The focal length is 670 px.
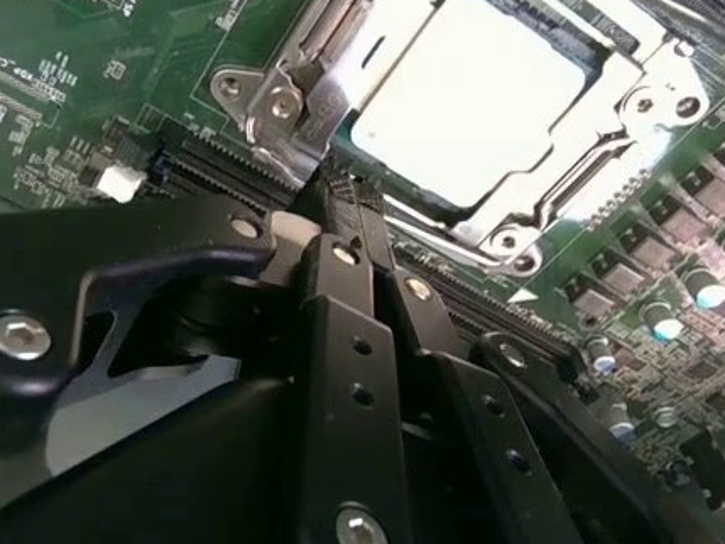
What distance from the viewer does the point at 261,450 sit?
0.076 m

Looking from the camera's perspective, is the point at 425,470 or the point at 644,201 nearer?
the point at 425,470

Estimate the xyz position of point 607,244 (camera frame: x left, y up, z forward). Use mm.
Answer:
(-66, 8, 190)

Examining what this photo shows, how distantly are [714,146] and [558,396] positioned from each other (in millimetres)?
94

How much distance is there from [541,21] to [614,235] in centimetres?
6.7

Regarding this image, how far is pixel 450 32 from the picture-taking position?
0.145 meters

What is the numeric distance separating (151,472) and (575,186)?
0.137 metres

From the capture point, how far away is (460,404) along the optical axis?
0.094 meters

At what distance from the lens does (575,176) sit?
17.1 centimetres

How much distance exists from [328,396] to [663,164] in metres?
0.131

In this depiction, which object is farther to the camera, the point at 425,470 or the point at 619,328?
the point at 619,328

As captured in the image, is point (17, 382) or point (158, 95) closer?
point (17, 382)

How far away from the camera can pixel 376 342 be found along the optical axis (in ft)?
0.316

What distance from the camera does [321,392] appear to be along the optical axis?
8.0 cm

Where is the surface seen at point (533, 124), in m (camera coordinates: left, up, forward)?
(-0.039, 0.035, 0.160)

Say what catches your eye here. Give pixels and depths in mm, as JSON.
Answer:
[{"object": "cpu cover", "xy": [634, 120], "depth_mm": 162}]

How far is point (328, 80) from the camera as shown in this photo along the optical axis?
0.151 meters

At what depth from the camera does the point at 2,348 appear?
65 millimetres
